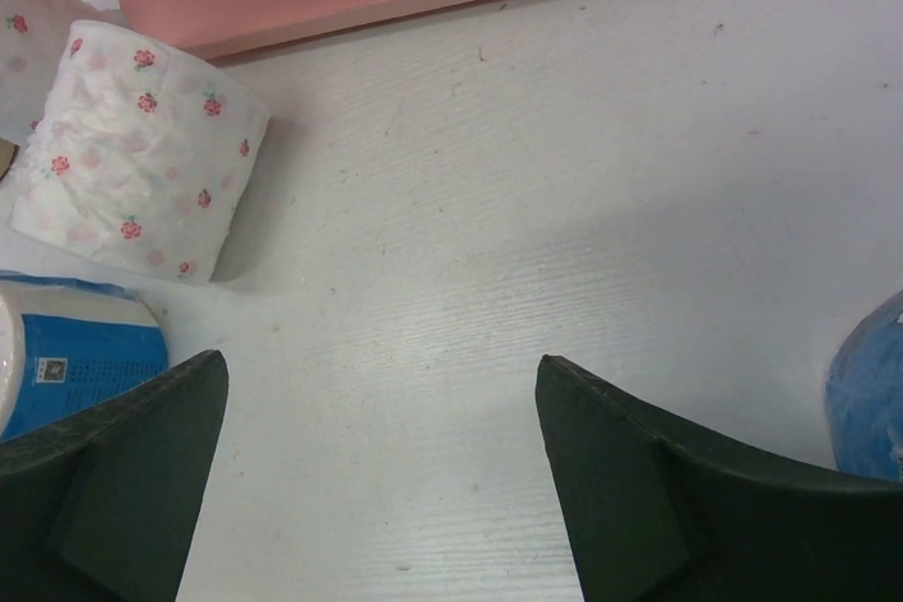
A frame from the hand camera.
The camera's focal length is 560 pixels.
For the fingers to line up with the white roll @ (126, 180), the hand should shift 0.13m left.
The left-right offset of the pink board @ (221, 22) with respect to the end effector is 0.10m left.
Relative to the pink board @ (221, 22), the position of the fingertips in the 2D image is lower.
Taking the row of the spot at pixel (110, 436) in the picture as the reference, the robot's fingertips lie above it.
